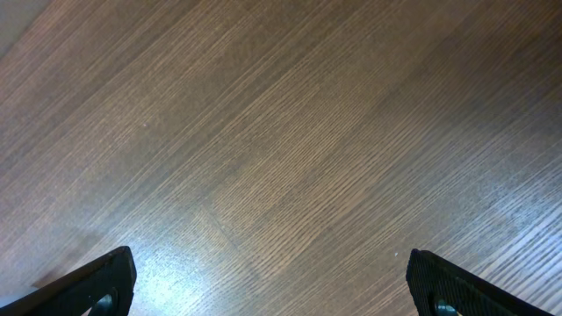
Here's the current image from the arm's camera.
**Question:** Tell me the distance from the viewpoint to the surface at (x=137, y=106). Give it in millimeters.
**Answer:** 304 mm

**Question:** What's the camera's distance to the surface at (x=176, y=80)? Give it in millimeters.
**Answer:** 300 mm

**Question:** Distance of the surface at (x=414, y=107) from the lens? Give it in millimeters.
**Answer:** 268 mm

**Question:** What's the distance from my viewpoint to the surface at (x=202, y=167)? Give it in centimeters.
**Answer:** 29.1 cm

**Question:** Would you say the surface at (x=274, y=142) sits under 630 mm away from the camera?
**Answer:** Yes

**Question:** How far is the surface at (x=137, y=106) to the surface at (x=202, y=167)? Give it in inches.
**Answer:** 3.9 in

